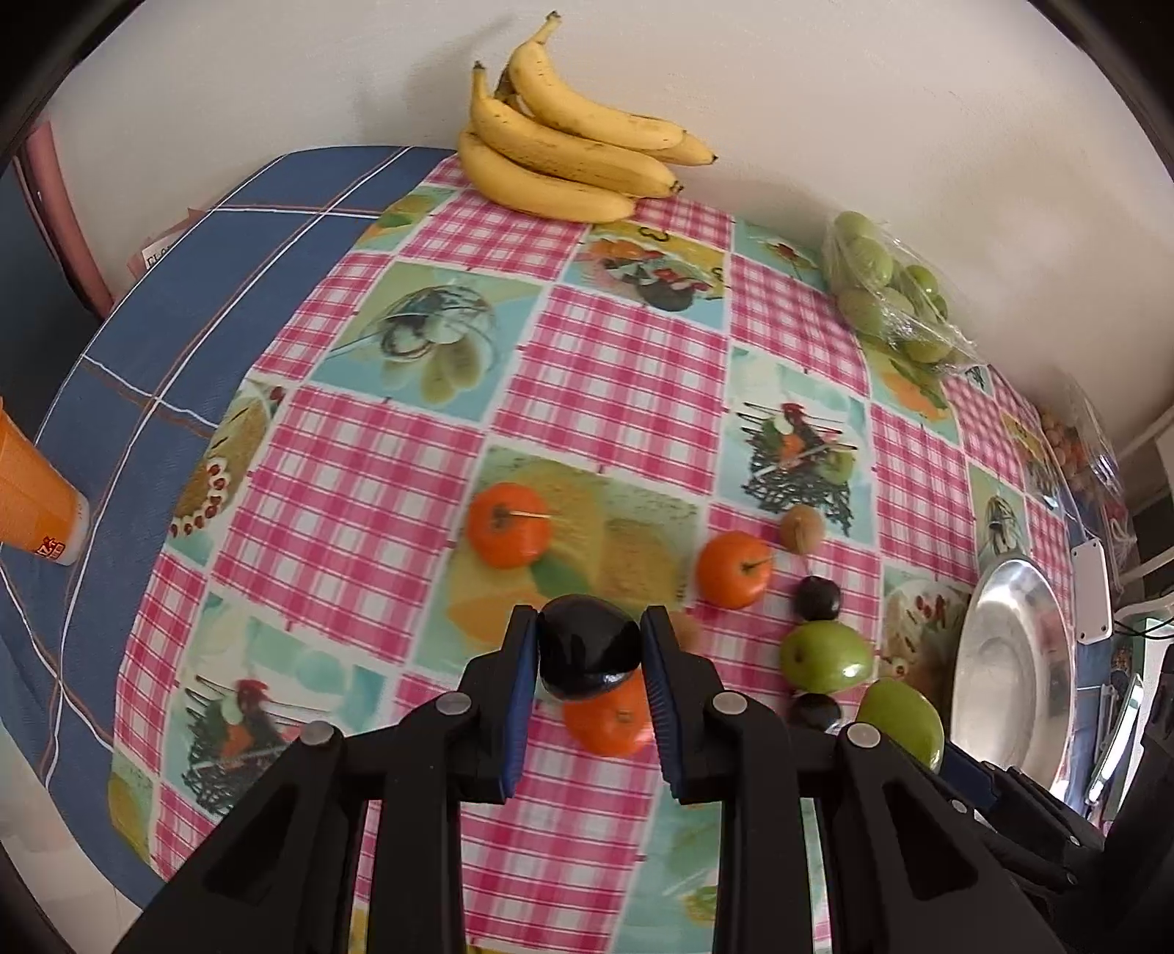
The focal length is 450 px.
1. Is the breadth of the orange at [507, 528] smaller than 9 centimetres? Reply YES or NO.
YES
2. Quick check: how far is the green fruit at [825, 657] from the orange at [507, 528]? (in centimetres) Say it as you would aloud.
fifteen centimetres
